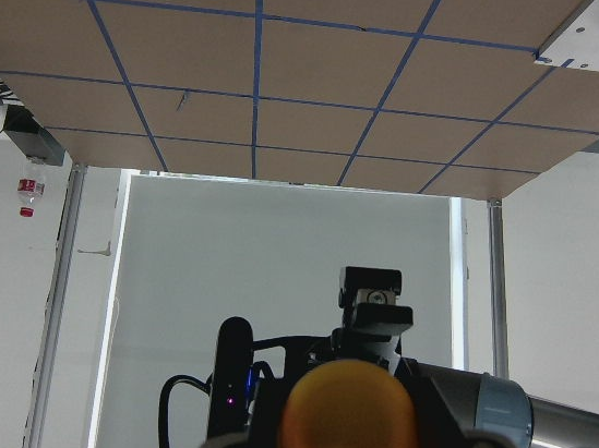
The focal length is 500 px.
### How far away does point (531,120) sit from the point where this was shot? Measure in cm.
99.6 centimetres

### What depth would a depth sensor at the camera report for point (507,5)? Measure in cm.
68.1 centimetres

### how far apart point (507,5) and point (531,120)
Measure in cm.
37.4 centimetres

